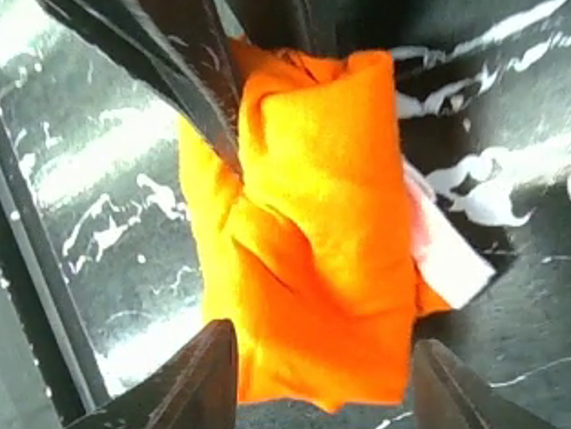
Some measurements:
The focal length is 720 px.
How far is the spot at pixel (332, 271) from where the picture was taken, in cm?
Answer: 18.7 cm
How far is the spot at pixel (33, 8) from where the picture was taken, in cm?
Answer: 30.5 cm
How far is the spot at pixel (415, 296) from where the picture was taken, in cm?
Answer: 20.1 cm
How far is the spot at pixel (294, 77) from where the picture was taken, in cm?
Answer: 17.8 cm
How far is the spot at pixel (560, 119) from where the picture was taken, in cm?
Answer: 18.7 cm
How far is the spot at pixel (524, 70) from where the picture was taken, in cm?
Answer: 19.1 cm
